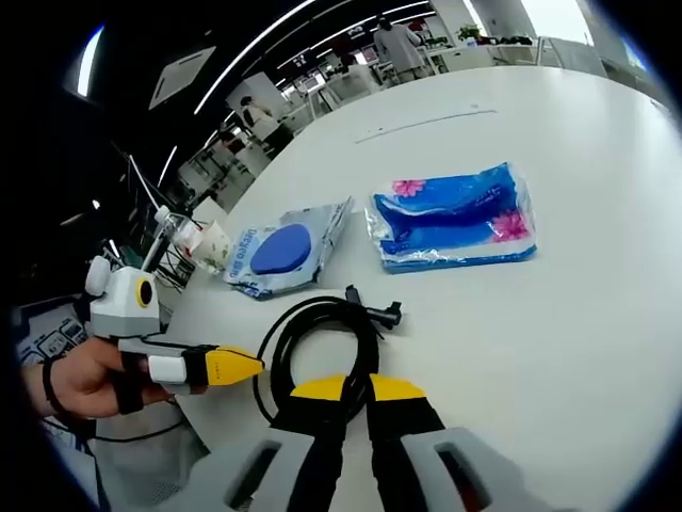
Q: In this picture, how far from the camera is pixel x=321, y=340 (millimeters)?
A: That's 179 millimeters.
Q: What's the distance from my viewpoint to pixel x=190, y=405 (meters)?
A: I'd say 0.22 meters.
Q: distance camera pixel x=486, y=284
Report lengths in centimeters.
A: Depth: 14 centimeters.
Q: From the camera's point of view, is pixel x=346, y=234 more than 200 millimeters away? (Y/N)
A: Y
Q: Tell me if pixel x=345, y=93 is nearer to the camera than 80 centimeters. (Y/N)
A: N
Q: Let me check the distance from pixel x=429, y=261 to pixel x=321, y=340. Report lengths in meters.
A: I get 0.11 meters.
